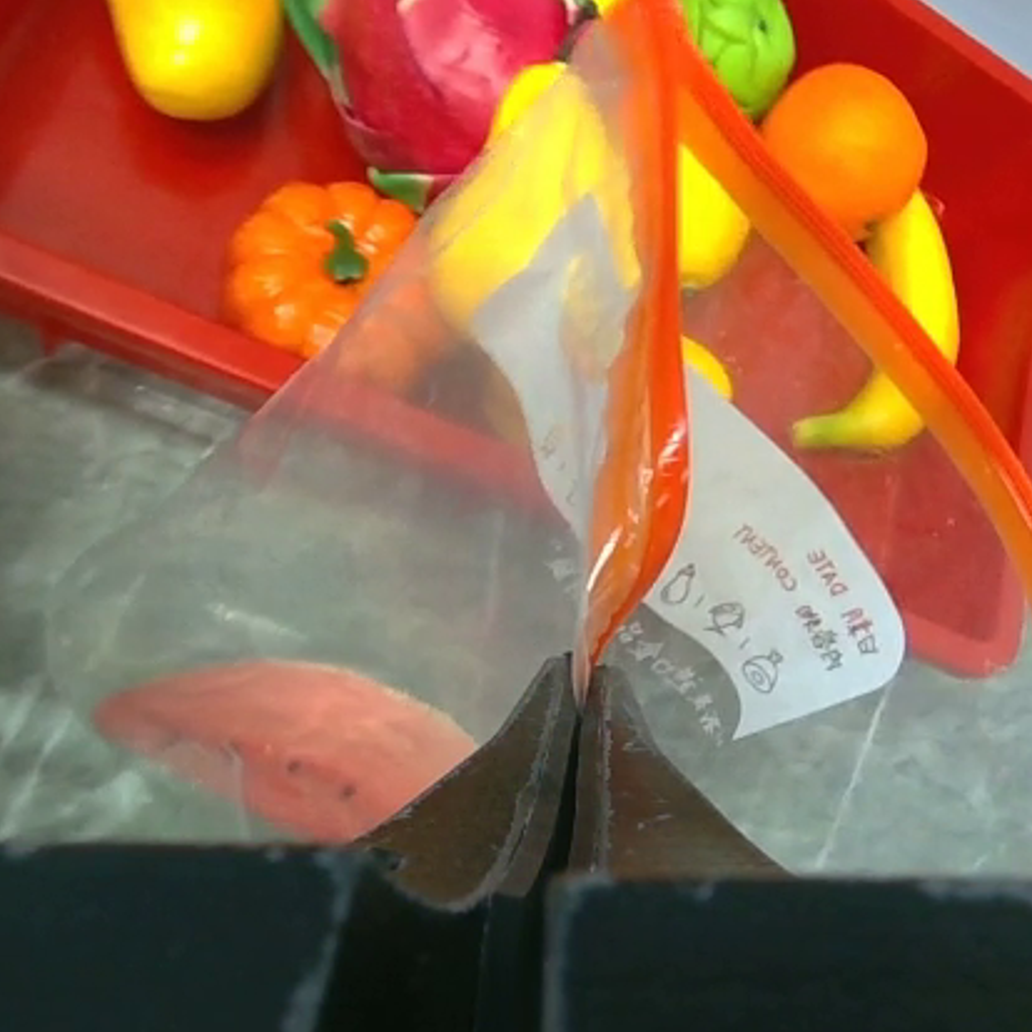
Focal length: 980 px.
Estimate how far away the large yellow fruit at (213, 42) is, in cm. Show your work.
Actual size ≈ 5.2 cm
Edge pixels: (118, 42), (280, 42)
Size in pixels = 280 − 118 = 162 px
Distance = focal length × actual size ÷ size in pixels = 980 × 5.2 ÷ 162 = 31.5 cm
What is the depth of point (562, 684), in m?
0.132
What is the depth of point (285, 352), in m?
0.286
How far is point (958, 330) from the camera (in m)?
0.489
